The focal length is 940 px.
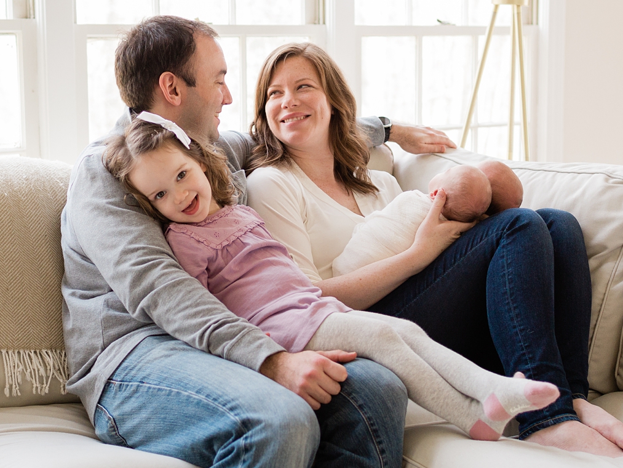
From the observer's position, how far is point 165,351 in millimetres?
1736

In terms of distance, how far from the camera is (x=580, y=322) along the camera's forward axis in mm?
1916

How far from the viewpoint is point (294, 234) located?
2.04m

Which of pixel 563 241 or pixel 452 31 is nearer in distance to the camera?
pixel 563 241

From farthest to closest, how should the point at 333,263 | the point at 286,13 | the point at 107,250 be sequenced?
1. the point at 286,13
2. the point at 333,263
3. the point at 107,250

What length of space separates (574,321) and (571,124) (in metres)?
2.11

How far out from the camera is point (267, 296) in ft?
5.96

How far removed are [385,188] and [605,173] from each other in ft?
1.77

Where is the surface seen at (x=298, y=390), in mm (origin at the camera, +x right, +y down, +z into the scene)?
(-22, 268, 1618)

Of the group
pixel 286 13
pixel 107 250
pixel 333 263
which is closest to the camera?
pixel 107 250

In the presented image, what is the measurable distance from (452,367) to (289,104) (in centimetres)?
81

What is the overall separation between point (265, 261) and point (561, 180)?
2.51ft

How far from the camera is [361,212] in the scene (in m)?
2.24

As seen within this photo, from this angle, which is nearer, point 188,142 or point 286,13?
point 188,142

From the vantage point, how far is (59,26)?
8.92 ft

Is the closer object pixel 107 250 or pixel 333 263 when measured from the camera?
pixel 107 250

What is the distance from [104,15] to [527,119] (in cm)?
157

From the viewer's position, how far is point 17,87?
2.76 m

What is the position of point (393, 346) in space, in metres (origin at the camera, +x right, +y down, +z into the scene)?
(0.15, 0.20, 1.70)

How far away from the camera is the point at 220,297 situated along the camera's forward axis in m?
1.86

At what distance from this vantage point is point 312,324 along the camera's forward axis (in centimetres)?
173

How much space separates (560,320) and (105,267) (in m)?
0.91

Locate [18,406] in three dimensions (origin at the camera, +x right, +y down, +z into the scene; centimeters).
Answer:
(-62, 36, 199)
